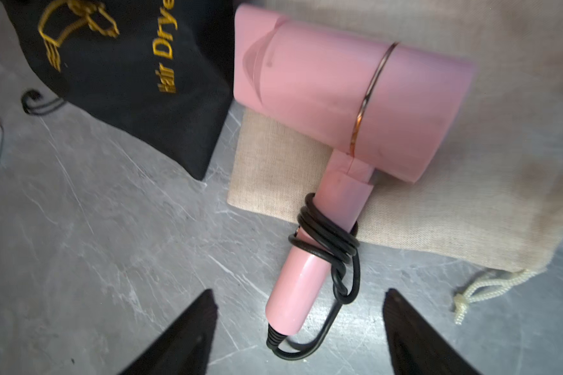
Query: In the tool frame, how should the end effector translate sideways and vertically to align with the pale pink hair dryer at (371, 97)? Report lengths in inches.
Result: Right 1.4 in / up 2.9 in.
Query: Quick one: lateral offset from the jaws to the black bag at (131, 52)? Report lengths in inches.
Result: Left 5.1 in.
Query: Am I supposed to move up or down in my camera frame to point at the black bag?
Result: Up.
